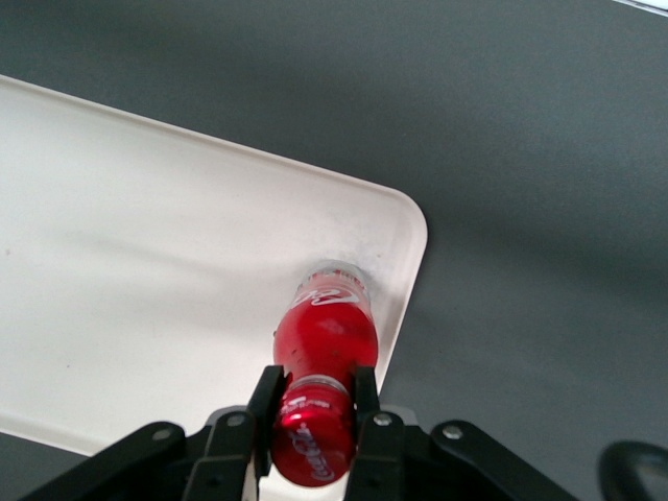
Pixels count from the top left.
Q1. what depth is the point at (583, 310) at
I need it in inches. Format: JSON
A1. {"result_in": 12.3}

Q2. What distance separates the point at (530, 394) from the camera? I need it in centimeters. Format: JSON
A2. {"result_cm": 31.9}

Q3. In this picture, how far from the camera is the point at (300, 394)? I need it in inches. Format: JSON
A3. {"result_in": 4.8}

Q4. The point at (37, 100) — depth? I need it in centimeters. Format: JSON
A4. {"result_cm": 29.8}

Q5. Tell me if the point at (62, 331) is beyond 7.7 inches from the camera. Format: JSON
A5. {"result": true}

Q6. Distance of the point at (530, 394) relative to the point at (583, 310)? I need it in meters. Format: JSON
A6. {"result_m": 0.078}

